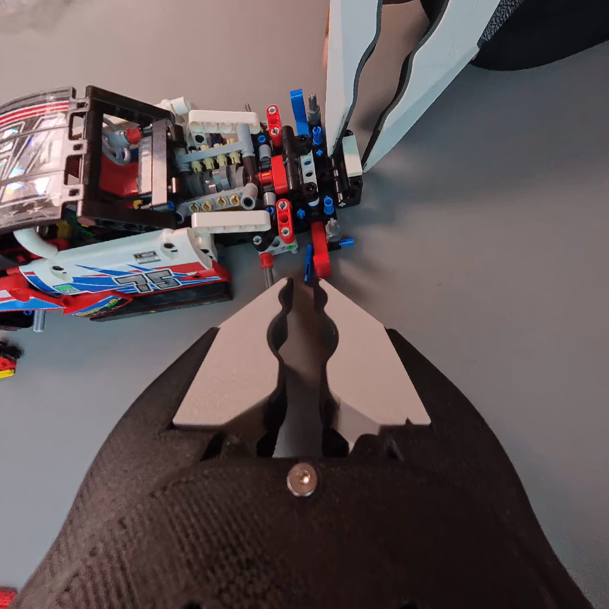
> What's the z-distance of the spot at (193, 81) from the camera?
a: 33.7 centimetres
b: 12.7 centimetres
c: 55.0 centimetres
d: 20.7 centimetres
d: 20.7 centimetres
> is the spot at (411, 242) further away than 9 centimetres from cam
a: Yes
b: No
a: Yes
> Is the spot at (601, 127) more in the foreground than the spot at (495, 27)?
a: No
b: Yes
a: No
